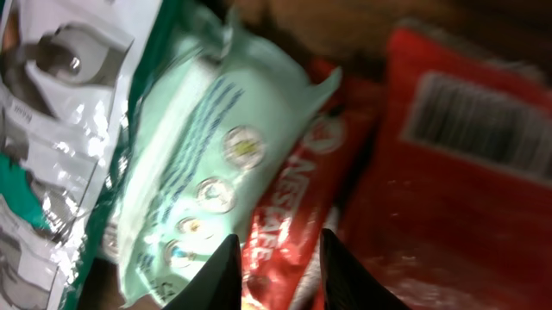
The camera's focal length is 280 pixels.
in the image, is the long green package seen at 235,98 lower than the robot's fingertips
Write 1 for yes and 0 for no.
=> 0
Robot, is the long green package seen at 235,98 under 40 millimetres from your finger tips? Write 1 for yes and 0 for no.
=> 0
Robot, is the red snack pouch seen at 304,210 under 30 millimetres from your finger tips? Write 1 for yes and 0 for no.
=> 1
